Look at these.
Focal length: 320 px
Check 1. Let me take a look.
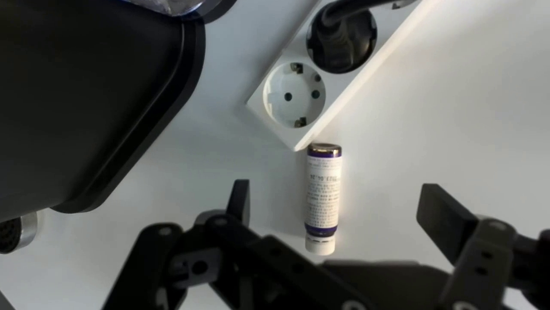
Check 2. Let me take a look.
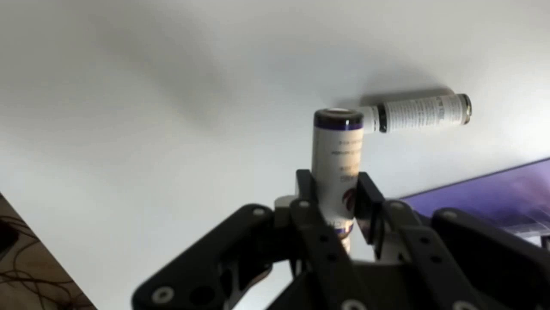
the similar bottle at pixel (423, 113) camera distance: 22.9 cm.
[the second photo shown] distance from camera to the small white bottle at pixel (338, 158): 14.2 cm.
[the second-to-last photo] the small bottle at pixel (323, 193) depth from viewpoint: 21.4 cm.
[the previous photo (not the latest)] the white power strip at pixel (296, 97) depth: 20.7 cm.
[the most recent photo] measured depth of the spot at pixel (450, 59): 23.2 cm.
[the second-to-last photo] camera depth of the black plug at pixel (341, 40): 15.0 cm.
